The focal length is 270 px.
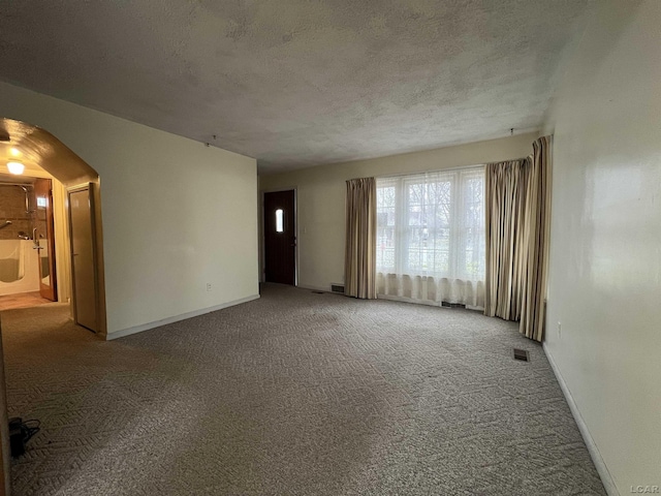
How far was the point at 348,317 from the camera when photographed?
13.1ft

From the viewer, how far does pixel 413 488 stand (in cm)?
132

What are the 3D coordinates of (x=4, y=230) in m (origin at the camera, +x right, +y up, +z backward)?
(-6.53, 0.34, -5.50)

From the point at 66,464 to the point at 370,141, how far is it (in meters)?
4.27

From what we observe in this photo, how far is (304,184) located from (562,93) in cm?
439

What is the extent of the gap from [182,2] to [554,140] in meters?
3.22

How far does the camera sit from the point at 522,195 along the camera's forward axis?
3.68 m

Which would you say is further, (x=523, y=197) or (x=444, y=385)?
(x=523, y=197)

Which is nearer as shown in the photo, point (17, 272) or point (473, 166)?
point (473, 166)

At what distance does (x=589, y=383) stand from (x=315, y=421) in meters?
1.65

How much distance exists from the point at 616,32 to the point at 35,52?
3621mm

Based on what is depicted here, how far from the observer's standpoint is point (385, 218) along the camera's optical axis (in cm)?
497

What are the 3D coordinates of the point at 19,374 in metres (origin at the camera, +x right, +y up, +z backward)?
(-2.70, -1.10, -2.38)

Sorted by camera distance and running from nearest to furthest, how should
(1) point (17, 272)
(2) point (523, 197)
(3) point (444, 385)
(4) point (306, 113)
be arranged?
(3) point (444, 385) < (4) point (306, 113) < (2) point (523, 197) < (1) point (17, 272)

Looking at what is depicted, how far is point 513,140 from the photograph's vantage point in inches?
152

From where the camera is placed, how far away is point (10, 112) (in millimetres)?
2426

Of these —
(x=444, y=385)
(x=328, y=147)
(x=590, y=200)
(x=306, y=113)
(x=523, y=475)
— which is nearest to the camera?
(x=523, y=475)

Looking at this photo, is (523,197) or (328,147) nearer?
(523,197)

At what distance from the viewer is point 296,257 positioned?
20.2 ft

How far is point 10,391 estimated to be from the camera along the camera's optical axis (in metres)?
2.13

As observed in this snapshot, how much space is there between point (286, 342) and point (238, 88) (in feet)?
8.60

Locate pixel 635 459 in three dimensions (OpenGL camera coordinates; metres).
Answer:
(1.22, -0.84, -1.10)

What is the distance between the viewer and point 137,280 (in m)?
3.40
